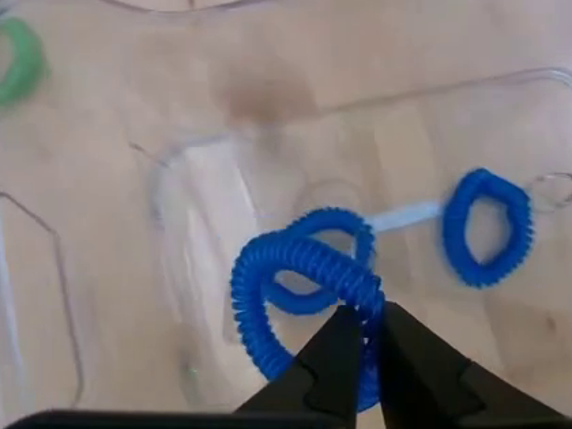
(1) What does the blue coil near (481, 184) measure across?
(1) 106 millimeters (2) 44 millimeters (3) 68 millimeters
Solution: 2
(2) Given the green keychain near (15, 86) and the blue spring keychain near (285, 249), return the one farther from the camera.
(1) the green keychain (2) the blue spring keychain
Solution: 1
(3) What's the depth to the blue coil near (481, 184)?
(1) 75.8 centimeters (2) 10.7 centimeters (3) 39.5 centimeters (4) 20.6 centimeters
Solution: 4
